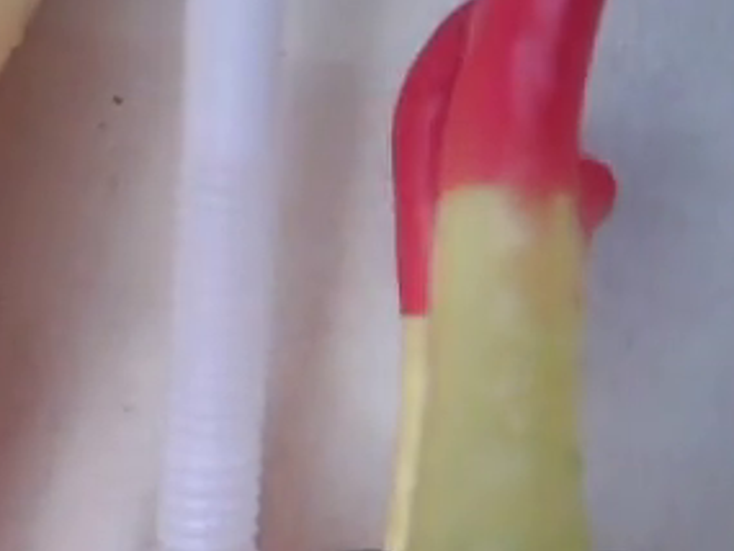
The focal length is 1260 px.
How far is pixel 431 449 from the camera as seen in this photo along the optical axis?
0.10 m

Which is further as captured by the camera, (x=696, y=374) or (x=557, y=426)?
(x=696, y=374)

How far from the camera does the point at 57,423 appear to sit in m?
0.20

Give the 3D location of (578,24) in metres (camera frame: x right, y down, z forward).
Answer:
(0.019, -0.023, 0.113)

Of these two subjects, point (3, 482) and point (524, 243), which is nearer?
point (524, 243)

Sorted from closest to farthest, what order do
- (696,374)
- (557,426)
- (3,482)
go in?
(557,426) < (696,374) < (3,482)

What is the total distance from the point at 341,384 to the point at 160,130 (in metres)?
0.05

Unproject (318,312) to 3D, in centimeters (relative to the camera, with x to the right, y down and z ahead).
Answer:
(-0.7, 0.5, 18.6)

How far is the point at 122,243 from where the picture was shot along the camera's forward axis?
0.20 meters

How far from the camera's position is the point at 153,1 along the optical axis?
20.1 centimetres

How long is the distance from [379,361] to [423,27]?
4.9cm

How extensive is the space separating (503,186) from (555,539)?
3.0 cm

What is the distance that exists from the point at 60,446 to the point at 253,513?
1.64 inches

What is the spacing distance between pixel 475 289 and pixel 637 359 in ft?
0.24

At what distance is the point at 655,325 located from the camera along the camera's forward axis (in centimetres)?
17.1

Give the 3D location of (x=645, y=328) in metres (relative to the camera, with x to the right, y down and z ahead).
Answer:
(0.038, 0.007, 0.172)

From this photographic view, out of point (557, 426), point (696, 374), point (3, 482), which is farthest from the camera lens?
point (3, 482)

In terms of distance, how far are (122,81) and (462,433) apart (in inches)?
4.64

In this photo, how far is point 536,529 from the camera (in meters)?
0.10

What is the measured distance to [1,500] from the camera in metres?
0.20

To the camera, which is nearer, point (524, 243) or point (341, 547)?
point (524, 243)

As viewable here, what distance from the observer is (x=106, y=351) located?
19.6cm

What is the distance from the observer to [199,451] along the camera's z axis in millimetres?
168
